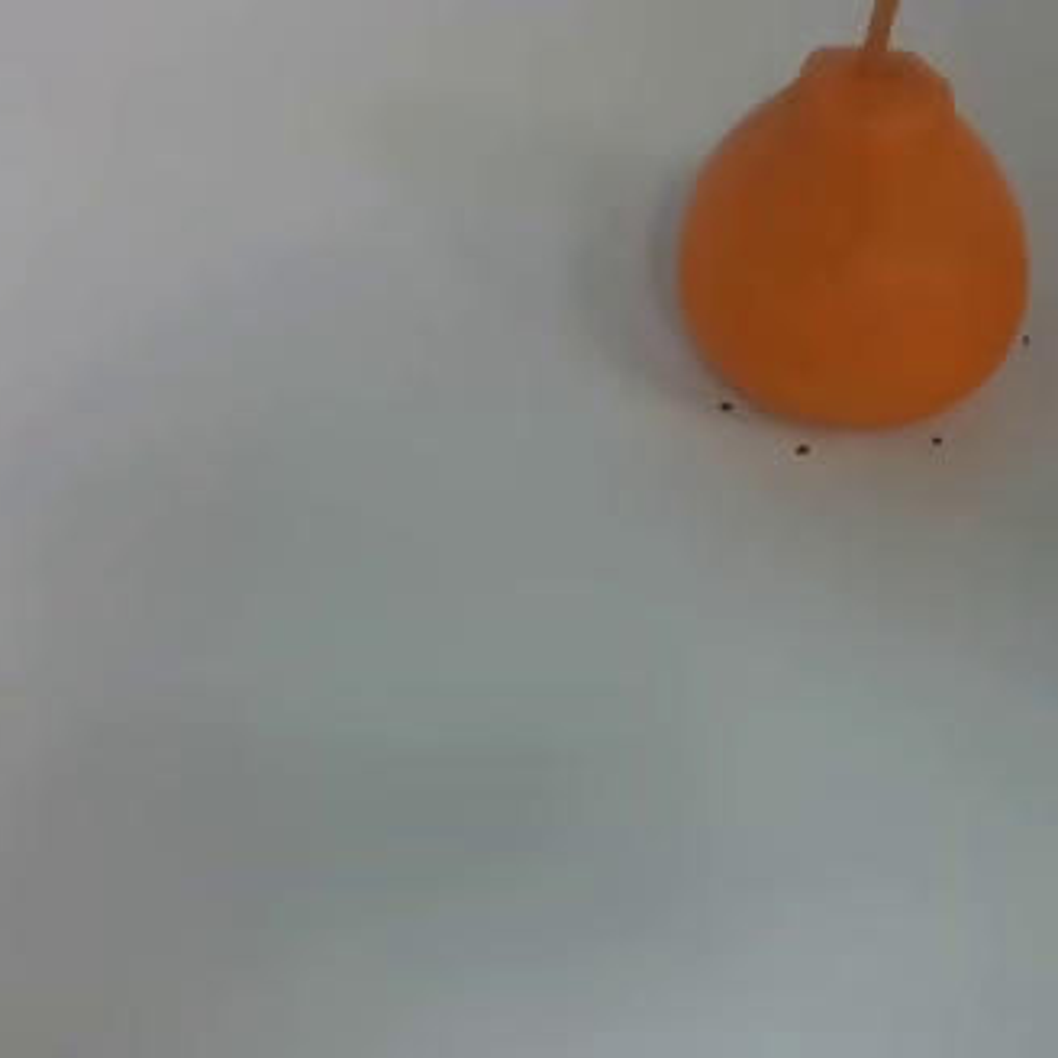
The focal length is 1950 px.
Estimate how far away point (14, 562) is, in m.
0.459
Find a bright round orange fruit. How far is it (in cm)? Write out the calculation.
Location: (856, 249)
Edges: (755, 110), (944, 410)
Size in pixels = sqrt((944 - 755)^2 + (410 - 110)^2) = 355 px
Physical size ≈ 8.0 cm
Distance = focal length * physical size / size in pixels = 1950 * 8.0 / 355 = 43.9 cm
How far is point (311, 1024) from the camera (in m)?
0.398
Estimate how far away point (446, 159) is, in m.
0.536
